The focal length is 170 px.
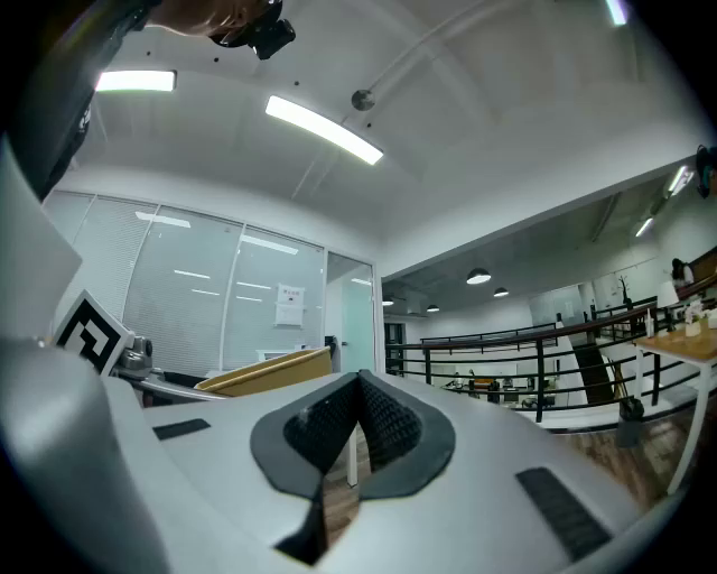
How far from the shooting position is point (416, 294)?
558.2 cm

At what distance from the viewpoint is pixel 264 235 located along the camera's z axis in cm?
186.1

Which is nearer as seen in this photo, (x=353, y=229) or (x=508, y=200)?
(x=508, y=200)

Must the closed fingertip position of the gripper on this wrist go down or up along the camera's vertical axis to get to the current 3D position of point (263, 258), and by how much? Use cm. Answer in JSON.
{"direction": "up", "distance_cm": 40.7}

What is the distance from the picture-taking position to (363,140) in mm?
1320

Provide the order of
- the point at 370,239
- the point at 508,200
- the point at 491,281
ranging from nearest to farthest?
the point at 508,200 → the point at 370,239 → the point at 491,281

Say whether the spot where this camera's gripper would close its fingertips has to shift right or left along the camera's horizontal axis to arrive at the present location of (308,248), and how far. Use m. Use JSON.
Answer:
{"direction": "left", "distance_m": 0.683}

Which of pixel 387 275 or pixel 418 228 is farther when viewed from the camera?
pixel 387 275

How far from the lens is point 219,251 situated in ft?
4.906

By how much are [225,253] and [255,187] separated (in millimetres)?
1053

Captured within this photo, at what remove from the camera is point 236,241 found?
1635mm

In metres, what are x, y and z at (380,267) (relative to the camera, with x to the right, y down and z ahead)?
(0.362, -0.381, 2.961)

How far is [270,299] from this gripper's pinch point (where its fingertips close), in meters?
1.911

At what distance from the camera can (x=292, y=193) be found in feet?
7.309

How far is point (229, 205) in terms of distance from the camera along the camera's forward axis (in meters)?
1.633

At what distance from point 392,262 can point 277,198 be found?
2012mm

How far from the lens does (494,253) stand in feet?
13.589

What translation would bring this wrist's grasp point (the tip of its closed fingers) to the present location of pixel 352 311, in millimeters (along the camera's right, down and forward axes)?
(-109, 289, 2494)

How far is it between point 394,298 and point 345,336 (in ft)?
10.408

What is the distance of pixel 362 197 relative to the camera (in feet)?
9.545

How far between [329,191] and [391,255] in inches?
60.59

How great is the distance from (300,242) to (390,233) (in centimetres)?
161.3

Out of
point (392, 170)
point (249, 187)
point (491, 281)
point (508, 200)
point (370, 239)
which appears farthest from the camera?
point (491, 281)

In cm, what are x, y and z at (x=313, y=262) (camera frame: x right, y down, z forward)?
(-61.9, -34.6, 219.0)

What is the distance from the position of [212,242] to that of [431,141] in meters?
3.139

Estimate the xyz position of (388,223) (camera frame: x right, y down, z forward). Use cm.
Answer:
(53.1, -122.5, 304.0)

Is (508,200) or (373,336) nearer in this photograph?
(508,200)
